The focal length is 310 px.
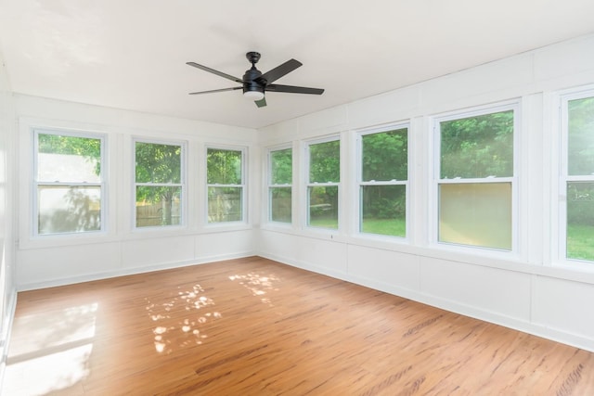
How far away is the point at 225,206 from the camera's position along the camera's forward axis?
20.3 feet

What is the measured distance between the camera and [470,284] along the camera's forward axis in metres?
3.34

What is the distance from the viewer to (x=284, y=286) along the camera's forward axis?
14.5 feet

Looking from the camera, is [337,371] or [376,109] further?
[376,109]

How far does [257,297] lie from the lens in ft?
13.0

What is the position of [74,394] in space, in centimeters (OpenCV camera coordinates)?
(-147, 131, 205)

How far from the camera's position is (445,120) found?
3.66m

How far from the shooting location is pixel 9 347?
2.66 m

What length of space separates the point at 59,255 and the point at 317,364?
411cm

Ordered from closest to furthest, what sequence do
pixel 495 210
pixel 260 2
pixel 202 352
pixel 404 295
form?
pixel 260 2, pixel 202 352, pixel 495 210, pixel 404 295

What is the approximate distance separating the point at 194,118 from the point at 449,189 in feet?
13.9

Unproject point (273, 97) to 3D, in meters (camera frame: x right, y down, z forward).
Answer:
(-0.33, -1.41, 4.35)

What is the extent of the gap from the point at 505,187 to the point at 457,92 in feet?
3.81

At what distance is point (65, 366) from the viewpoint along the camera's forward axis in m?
2.38

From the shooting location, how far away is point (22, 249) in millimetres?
4180

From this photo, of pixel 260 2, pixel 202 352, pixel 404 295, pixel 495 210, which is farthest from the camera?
pixel 404 295

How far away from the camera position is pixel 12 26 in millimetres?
2439

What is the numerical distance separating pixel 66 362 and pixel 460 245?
394 centimetres

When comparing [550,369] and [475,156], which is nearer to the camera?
[550,369]

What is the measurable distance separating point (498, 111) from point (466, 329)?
2254 mm

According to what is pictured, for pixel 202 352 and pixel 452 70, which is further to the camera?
pixel 452 70

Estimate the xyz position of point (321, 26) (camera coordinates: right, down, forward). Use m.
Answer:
(0.20, -1.38, 2.49)

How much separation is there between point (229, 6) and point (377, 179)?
9.67 ft
